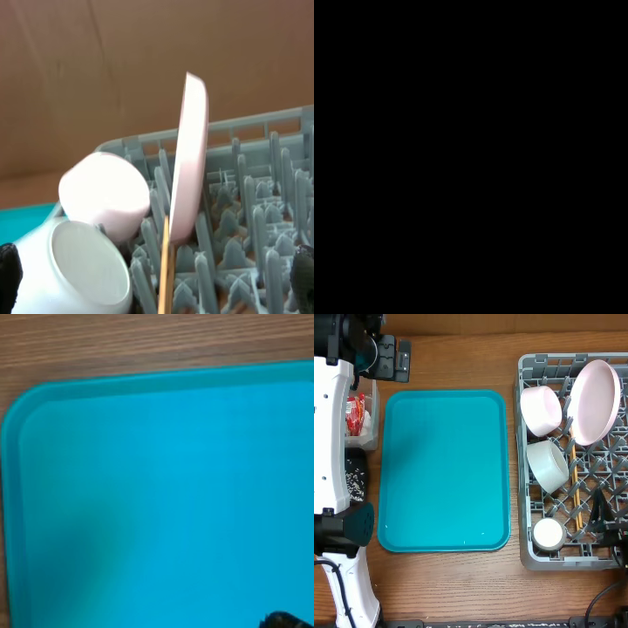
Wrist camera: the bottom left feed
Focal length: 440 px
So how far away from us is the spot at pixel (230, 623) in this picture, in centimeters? Somewhere near 39.7 cm.
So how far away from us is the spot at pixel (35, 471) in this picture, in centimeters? Somewhere near 37.2 cm.
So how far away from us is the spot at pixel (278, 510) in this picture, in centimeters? Somewhere near 40.8 cm.
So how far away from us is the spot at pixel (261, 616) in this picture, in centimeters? Somewhere near 40.2 cm.
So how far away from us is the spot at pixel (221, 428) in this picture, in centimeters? Somewhere near 40.2 cm.
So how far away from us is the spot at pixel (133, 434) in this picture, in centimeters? Somewhere near 38.9 cm.
